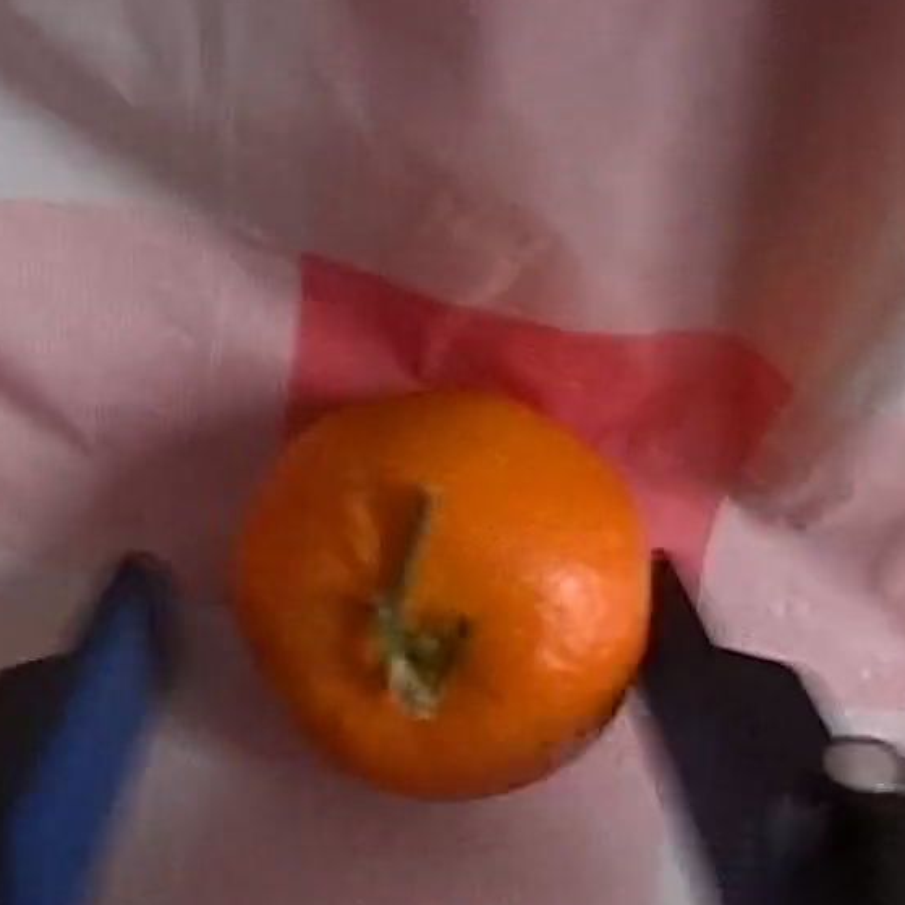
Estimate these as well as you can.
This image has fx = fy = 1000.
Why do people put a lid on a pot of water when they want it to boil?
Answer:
The lid traps heat, so the water boils sooner.
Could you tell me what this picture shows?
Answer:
An orange citrus fruit with a bit of green stem sits on a pink, white and red checked cloth between two gripper fingers.
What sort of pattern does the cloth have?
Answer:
It has a checked pattern of pink, white and red blocks.
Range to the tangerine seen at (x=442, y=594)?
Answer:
8.8 cm
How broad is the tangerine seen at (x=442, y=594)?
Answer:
4.2 cm
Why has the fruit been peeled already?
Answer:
It hasn't; the peel is still on.
